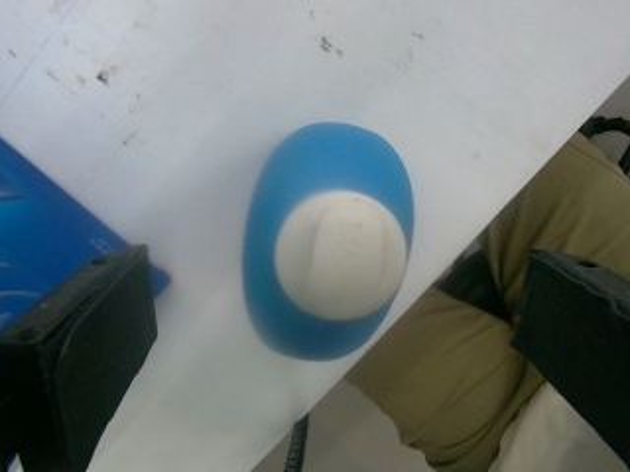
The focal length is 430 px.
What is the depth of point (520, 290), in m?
0.491
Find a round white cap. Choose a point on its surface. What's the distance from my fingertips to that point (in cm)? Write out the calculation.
Where the fingertips would meet: pixel (328, 264), depth ≈ 11.4 cm
Round white cap: pixel (341, 258), depth ≈ 9.7 cm
Forward = object depth − fingertip depth = 9.7 − 11.4 = -1.7 cm
Right of the fingertips ≈ 0.2 cm
Down from the fingertips ≈ -0.2 cm
Total distance = √(forward² + right² + down²) = √((-1.7)² + 0.2² + (-0.2)²) = 1.7 cm
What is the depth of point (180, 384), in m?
0.315
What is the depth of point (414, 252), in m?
0.300
